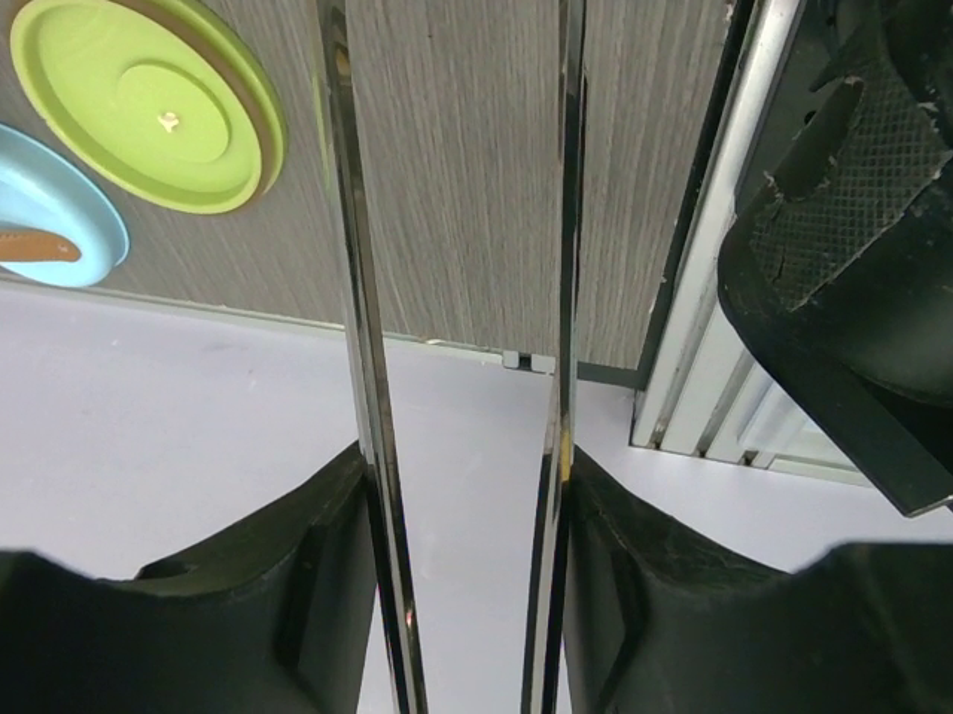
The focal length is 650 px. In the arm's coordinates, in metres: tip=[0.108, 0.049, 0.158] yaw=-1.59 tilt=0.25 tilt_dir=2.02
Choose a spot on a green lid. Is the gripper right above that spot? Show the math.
Green lid: pixel (145, 82)
Going straight down, the gripper lands at: (561, 77)
Offset right in the picture ≈ -0.167 m
Offset up in the picture ≈ -0.017 m
Picture right, in the arm's axes = (cos(yaw), sin(yaw)) = (cos(-1.59), sin(-1.59)) = (-0.019, -1.000)
Picture up, in the arm's axes = (-sin(yaw), cos(yaw)) = (1.000, -0.019)
Move = offset right × picture right + offset up × picture up = -0.167 × (-0.019, -1.000) + (-0.017) × (1.000, -0.019) = (-0.014, 0.167) m
Target = tip + move = (0.108, 0.049) + (-0.014, 0.167) = (0.094, 0.216) m
Length of the move = √((-0.014)² + 0.167²) = 0.168 m
Lined up (within 0.02 m)? 0.168 ≥ 0.02, so no
